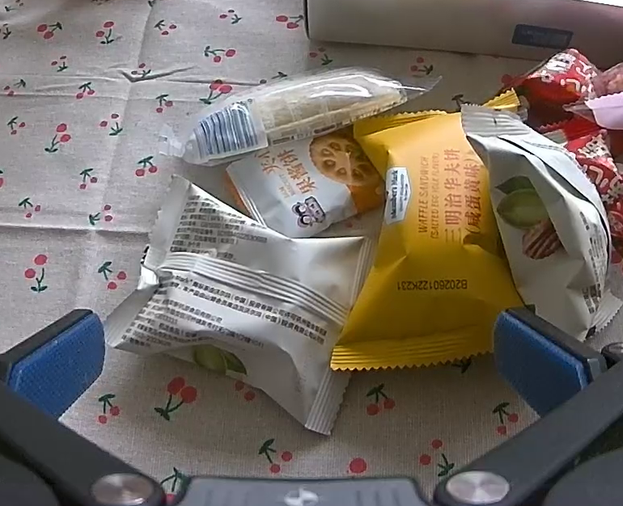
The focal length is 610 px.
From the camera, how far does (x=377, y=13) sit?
0.940 ft

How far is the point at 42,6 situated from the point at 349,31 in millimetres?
205

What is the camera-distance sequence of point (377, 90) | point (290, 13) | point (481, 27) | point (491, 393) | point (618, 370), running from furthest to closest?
point (290, 13) > point (481, 27) > point (377, 90) > point (491, 393) > point (618, 370)

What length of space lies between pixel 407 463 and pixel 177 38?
0.250m

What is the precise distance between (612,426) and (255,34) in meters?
0.293

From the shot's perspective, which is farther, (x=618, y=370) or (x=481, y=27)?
(x=481, y=27)

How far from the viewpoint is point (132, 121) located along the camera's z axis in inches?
11.43

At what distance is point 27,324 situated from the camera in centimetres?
23.9

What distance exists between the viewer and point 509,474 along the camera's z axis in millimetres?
66

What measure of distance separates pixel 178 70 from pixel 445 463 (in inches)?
9.18

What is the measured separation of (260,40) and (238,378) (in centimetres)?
18.7

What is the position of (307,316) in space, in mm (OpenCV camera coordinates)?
(-1, 23, 212)

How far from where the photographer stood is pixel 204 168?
10.41 inches

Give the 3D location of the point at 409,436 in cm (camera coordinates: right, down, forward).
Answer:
(3.6, 6.8, 21.4)

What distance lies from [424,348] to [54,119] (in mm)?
221

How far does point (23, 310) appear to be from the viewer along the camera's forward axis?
0.242m

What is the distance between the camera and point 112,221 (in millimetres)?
263

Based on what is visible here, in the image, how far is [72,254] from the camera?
0.255 meters

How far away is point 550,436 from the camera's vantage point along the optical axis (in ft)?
0.236

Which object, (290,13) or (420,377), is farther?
(290,13)

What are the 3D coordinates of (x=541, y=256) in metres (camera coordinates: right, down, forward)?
(0.074, 0.003, 0.184)

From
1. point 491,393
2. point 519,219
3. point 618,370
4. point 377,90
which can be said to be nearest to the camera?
point 618,370
